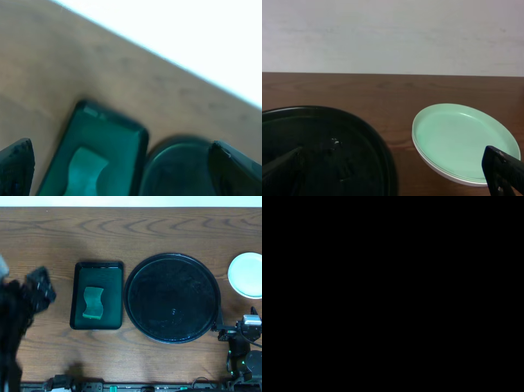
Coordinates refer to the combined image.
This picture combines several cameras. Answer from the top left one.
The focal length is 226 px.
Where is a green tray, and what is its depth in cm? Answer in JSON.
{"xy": [120, 141], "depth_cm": 53.0}
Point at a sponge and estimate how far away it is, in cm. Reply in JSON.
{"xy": [86, 168], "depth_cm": 44.0}
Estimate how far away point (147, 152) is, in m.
0.52
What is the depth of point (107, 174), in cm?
47.6
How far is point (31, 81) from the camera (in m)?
0.53
